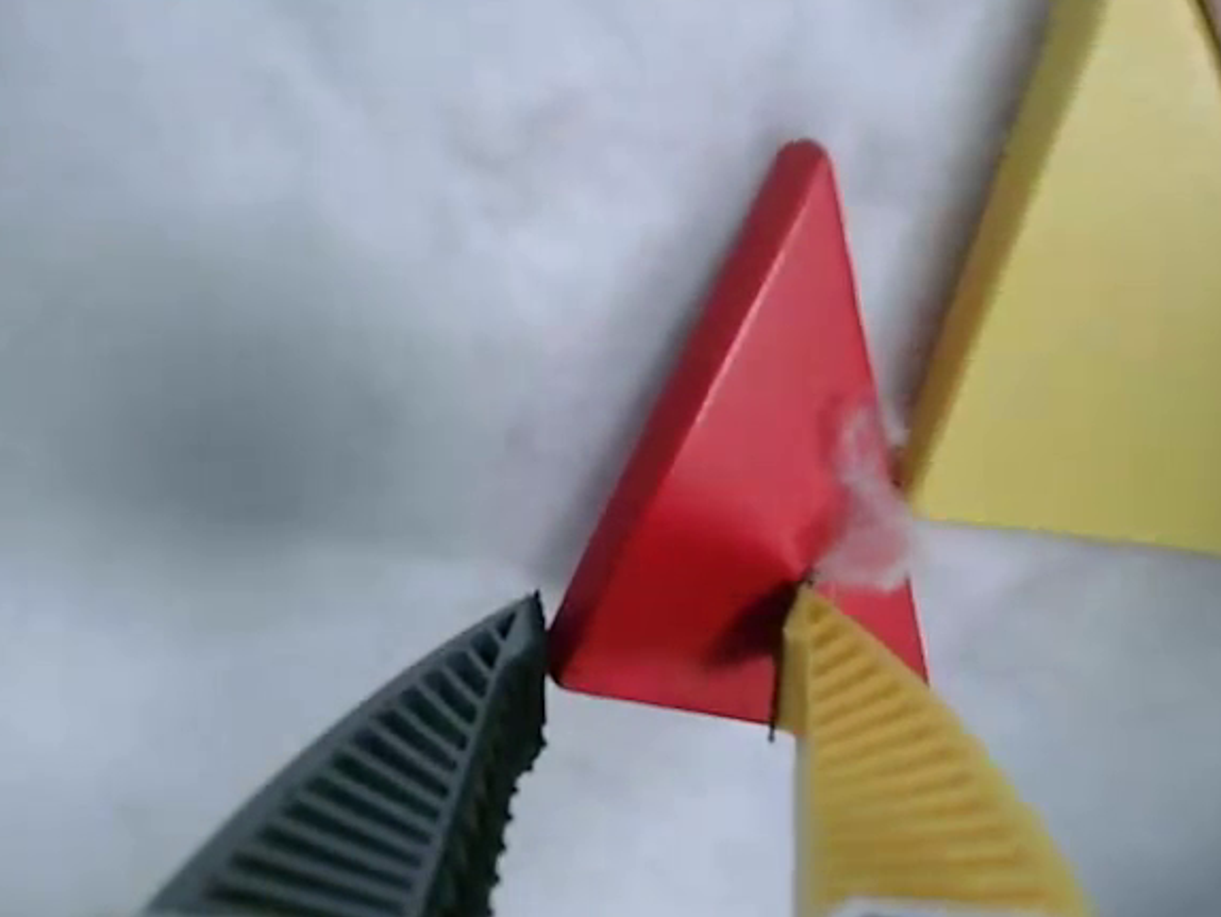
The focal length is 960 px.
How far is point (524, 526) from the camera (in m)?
0.132
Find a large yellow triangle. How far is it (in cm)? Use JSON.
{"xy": [1105, 392], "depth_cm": 11.7}
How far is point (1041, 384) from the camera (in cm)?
11.6
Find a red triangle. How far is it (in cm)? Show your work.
Pixel: (726, 503)
Endpoints: (650, 700), (833, 187)
Apparent size = √((833 - 650)² + (700 - 187)²) = 545 px
Real size ≈ 6.7 cm
Depth = focal length × real size / apparent size = 960 × 6.7 / 545 = 11.8 cm
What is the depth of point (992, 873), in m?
0.084
